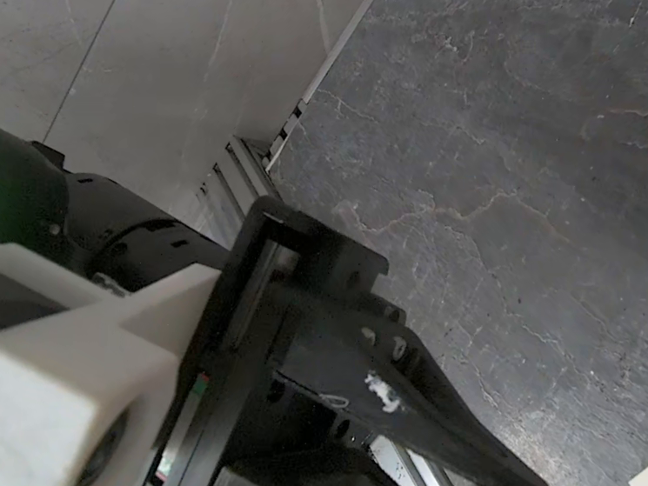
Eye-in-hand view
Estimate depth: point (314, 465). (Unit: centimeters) Roughly 17.5 centimeters.
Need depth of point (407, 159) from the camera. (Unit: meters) 0.544 meters.
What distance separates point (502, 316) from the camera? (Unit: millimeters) Roughly 425 millimeters from the viewpoint.
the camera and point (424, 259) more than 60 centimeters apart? no
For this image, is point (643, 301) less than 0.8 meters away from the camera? yes
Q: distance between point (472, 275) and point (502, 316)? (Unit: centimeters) It comes to 4.4 centimeters.
